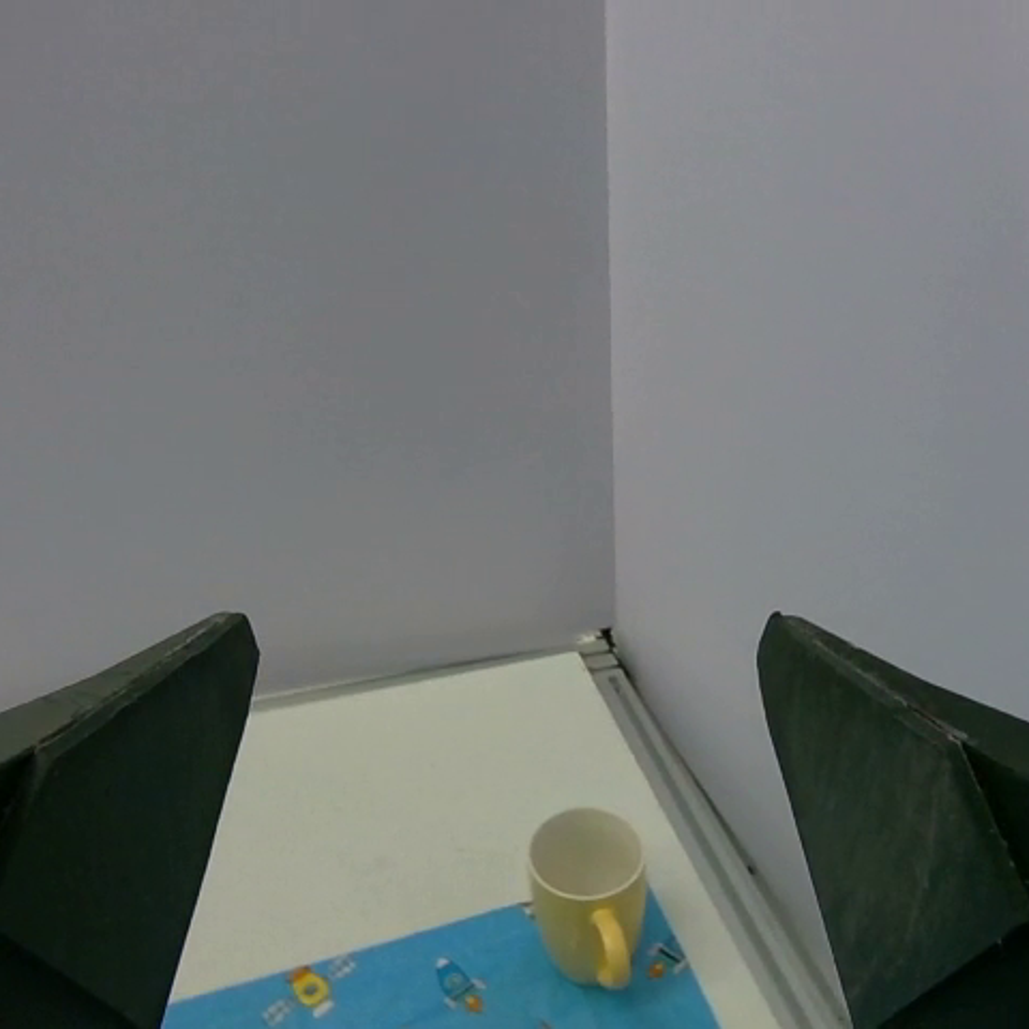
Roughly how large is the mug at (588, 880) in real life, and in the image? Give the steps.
Physical size ≈ 11.2 cm
Edge pixels: (588, 809), (588, 982)
Size in the image = 982 - 809 = 173 px
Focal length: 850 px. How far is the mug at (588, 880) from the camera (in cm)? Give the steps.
Distance = focal length * physical size / size in the image = 850 * 11.2 / 173 = 55.0 cm
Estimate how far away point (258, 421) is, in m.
0.802
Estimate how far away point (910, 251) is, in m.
0.422
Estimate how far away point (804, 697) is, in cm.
12.4
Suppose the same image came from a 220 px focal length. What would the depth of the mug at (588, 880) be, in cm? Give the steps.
Distance = focal length * physical size / size in the image = 220 * 11.2 / 173 = 14.2 cm
